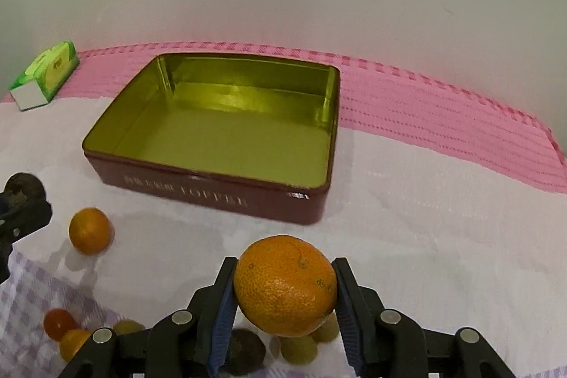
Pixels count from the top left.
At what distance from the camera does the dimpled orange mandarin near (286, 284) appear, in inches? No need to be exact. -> 3in
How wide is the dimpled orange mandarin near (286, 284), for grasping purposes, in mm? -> 37mm
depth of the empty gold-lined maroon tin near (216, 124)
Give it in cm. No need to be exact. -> 29cm
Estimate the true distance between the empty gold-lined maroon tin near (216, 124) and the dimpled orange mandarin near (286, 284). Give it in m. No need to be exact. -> 0.24m
